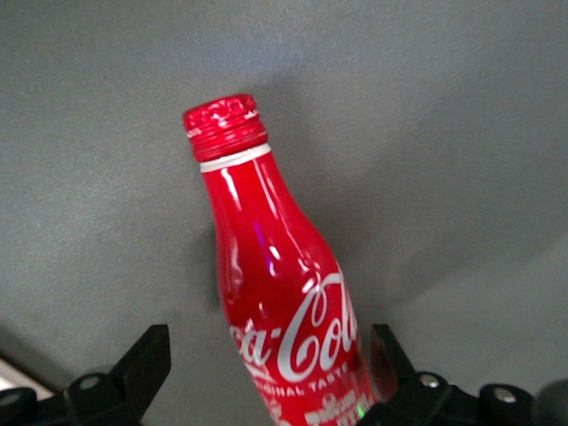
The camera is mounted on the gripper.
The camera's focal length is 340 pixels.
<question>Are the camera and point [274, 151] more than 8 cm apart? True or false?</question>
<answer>true</answer>
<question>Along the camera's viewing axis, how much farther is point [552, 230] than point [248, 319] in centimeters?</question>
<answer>3.4 cm</answer>
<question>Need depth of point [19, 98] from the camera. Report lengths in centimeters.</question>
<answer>13.2 cm</answer>
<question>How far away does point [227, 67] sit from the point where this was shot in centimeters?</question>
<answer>13.4 cm</answer>
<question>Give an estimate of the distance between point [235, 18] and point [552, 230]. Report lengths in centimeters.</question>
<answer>17.0 cm</answer>
